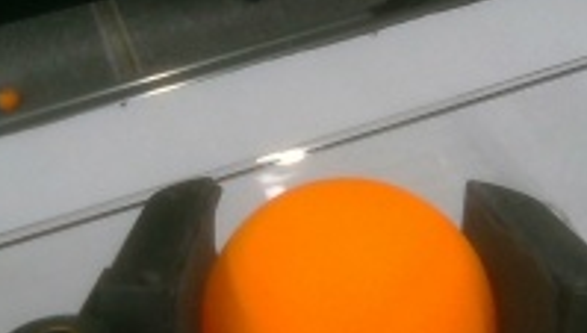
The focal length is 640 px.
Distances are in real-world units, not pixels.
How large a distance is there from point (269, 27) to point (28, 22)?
19.31 inches

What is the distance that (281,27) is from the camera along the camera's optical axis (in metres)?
1.326

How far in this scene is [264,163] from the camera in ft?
0.560

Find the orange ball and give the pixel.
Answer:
(346, 319)

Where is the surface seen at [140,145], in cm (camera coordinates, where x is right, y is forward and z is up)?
(-6.5, 27.1, 0.9)

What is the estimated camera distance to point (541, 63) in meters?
0.306

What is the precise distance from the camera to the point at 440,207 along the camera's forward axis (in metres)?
0.247

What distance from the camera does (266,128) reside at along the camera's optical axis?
0.911 feet

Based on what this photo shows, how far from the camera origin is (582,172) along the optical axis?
232mm

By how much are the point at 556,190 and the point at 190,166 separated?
0.470 ft

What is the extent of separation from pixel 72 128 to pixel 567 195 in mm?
203

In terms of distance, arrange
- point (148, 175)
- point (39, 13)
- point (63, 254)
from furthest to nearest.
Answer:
point (39, 13) → point (148, 175) → point (63, 254)

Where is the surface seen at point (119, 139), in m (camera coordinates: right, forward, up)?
(-0.075, 0.273, 0.011)

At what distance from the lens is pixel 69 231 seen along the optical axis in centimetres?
16.1

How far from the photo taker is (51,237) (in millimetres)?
159

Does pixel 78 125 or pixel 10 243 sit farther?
pixel 78 125

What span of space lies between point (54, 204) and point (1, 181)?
0.088 feet

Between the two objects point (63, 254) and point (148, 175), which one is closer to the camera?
point (63, 254)
